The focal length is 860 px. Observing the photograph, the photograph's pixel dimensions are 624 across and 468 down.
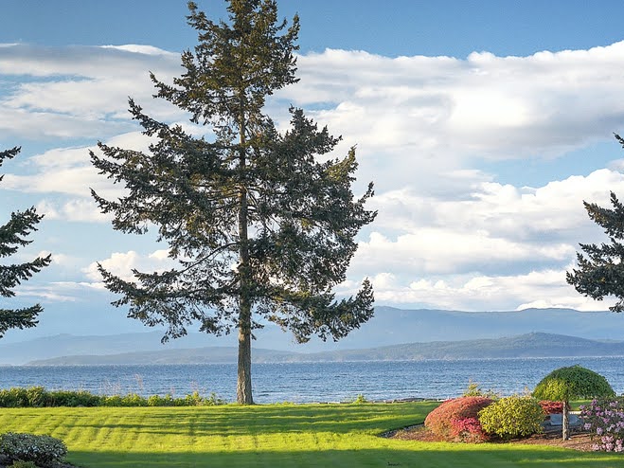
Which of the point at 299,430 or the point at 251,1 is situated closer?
the point at 299,430

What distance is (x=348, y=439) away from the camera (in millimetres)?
22809

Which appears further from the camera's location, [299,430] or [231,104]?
[231,104]

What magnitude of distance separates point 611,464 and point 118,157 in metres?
21.6

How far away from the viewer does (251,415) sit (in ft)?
92.1

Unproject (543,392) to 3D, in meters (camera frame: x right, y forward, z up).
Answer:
(5.21, 20.10, -3.57)

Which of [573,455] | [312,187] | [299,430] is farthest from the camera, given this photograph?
[312,187]

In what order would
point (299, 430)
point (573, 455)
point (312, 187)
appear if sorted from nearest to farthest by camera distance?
point (573, 455) < point (299, 430) < point (312, 187)

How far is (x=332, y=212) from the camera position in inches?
1260

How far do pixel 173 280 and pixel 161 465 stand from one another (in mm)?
14867

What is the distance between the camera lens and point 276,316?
32.1 meters

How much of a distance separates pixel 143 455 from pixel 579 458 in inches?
370

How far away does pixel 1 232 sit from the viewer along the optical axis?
938 inches

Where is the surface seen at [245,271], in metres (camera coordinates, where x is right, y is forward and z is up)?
(-2.47, 31.67, -1.37)

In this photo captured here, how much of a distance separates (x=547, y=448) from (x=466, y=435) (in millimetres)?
2715

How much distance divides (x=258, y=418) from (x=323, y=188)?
345 inches

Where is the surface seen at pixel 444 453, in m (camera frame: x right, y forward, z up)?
(2.79, 18.85, -4.65)

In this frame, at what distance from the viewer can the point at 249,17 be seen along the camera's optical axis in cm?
3340

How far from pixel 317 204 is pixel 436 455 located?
15.0 metres

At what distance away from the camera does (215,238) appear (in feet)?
107

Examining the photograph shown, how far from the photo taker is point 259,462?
708 inches

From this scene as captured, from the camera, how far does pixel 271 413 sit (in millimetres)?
28363

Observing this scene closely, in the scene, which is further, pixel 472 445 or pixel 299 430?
pixel 299 430
